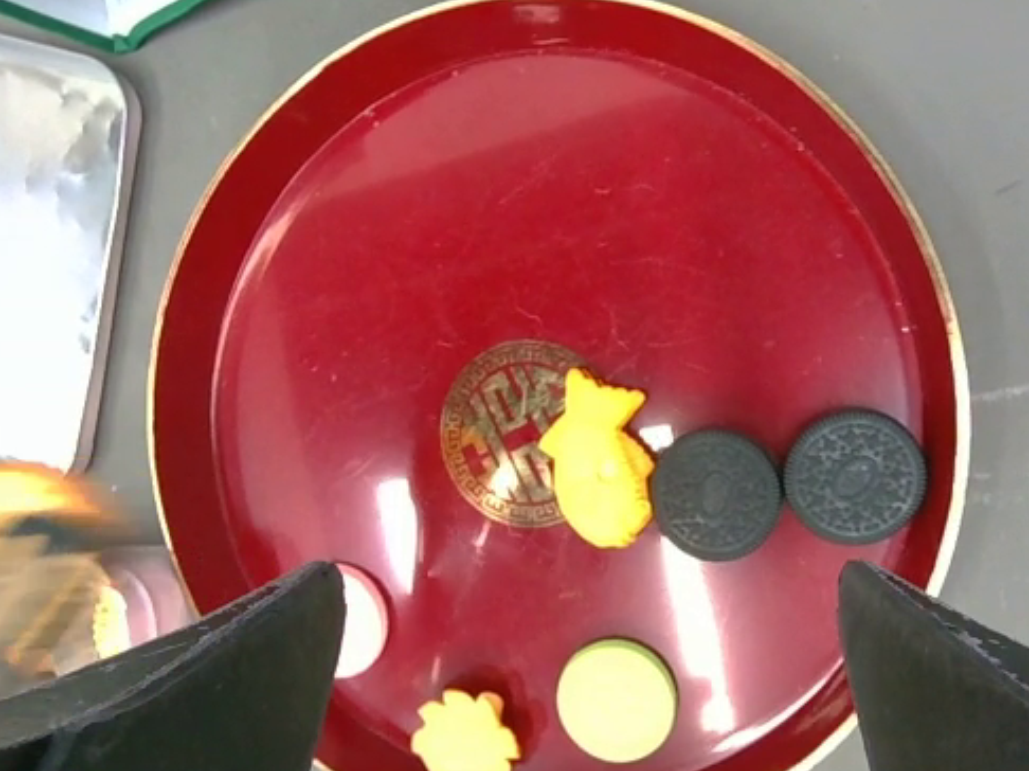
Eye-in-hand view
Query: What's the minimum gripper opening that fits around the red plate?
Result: roughly 297 millimetres
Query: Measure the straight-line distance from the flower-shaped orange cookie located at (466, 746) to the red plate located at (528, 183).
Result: roughly 211 millimetres
